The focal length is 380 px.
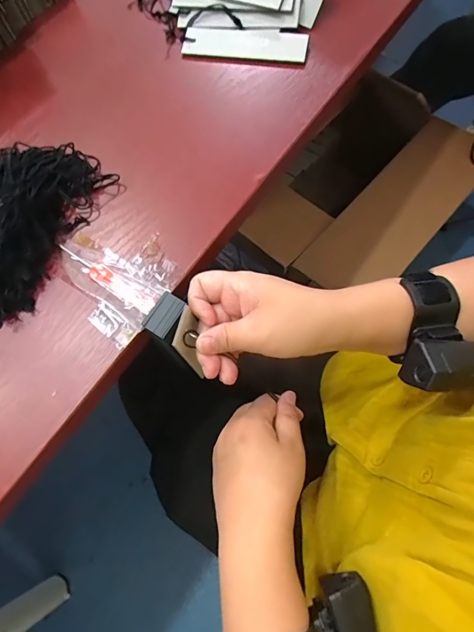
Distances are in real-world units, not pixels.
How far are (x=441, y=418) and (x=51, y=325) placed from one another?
0.306m

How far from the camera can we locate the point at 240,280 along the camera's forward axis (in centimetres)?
28.1

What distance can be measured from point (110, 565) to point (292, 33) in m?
1.120

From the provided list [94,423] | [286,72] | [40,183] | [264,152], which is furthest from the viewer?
[94,423]

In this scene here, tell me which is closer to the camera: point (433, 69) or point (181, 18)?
point (181, 18)

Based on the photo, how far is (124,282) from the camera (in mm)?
306

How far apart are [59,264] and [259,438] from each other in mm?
214

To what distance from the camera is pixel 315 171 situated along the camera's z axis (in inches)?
50.07

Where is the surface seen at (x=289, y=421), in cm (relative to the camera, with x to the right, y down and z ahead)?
(4.4, 8.8, 32.2)

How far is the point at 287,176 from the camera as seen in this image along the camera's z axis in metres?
1.227

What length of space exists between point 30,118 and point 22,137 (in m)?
0.025

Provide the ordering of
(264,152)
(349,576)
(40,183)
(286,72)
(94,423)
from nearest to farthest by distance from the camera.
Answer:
(349,576), (40,183), (286,72), (264,152), (94,423)

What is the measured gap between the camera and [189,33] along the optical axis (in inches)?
16.16

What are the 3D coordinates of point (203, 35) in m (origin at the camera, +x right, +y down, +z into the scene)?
(-0.036, -0.296, 0.405)

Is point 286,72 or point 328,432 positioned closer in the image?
point 286,72

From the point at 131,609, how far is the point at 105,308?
95.6cm

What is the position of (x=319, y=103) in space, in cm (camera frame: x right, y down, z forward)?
(8.0, -20.8, 37.7)

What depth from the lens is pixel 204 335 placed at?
281 millimetres

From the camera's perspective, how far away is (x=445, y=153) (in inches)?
35.39

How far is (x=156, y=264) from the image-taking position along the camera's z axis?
0.310 m

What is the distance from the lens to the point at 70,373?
288 millimetres

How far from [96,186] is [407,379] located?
301 millimetres
